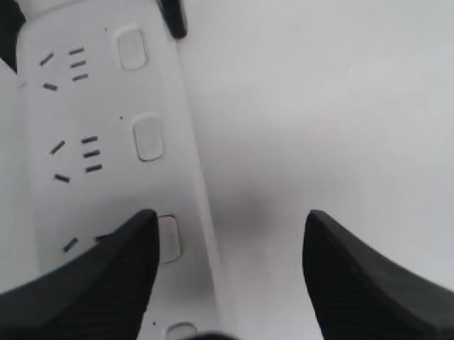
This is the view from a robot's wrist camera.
1. How far left or right, up or down, and forward or back must the fingertips move to reach the power strip at (112, 150) (centimetres)?
4.9 left / 2.4 up / 4.0 forward
